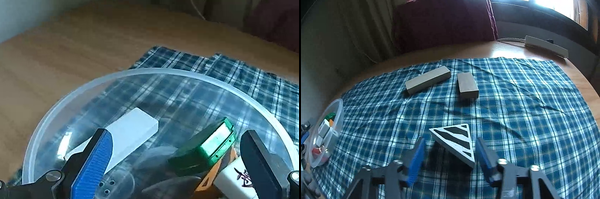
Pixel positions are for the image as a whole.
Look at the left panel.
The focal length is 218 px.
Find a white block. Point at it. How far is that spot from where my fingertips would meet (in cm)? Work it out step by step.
Where the fingertips would meet: pixel (173, 130), depth ≈ 13.1 cm
White block: pixel (135, 130), depth ≈ 19.7 cm
Forward = object depth − fingertip depth = 19.7 − 13.1 = 6.6 cm
Right of the fingertips ≈ -3.6 cm
Down from the fingertips ≈ 1.9 cm
Total distance = √(forward² + right² + down²) = √(6.6² + (-3.6)² + 1.9²) = 7.8 cm
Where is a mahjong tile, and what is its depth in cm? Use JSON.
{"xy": [236, 185], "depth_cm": 12.4}
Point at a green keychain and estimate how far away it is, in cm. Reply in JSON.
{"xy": [202, 148], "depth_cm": 15.1}
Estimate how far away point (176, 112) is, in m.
0.25
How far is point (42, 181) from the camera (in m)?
0.07
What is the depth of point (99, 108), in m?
0.23
